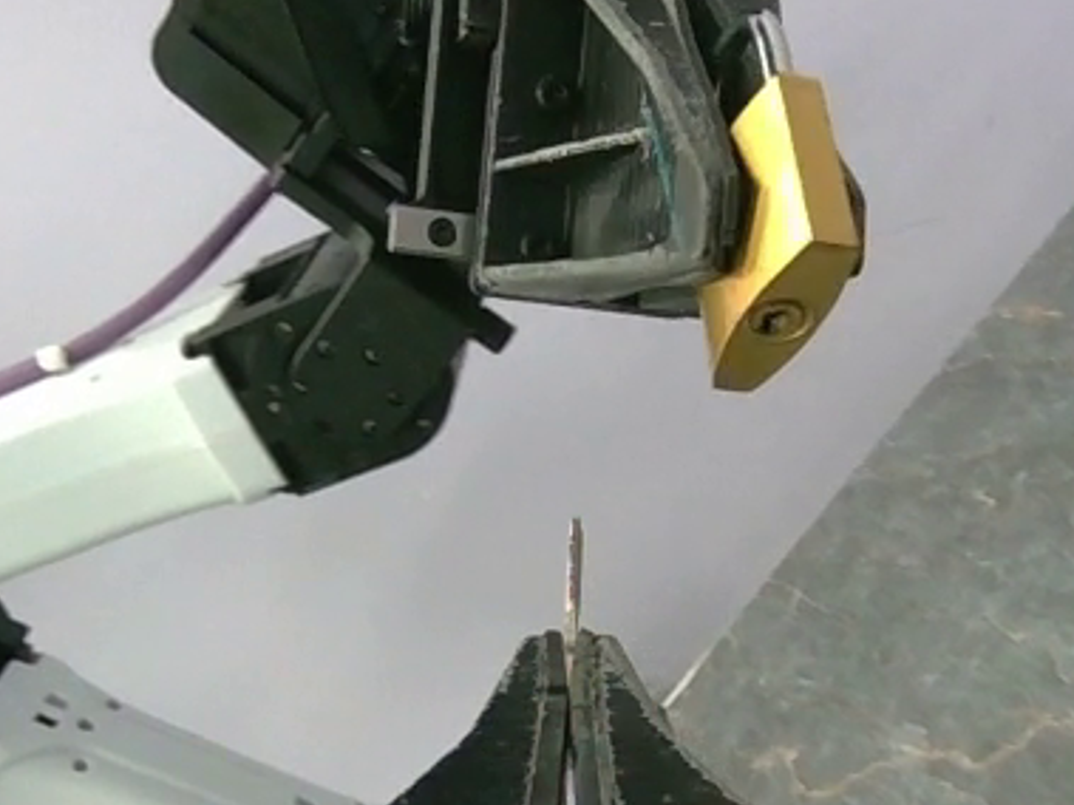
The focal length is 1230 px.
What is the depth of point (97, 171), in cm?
69.5
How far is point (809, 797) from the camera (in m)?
0.598
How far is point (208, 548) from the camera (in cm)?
77.7
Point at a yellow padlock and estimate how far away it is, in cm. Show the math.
Position in the image: (769, 301)
Edges: (760, 384), (816, 84)
Size in pixels = √((816 − 760)² + (384 − 84)²) = 305 px
Real size ≈ 4.4 cm
Depth = focal length × real size ÷ size in pixels = 1230 × 4.4 ÷ 305 = 17.7 cm
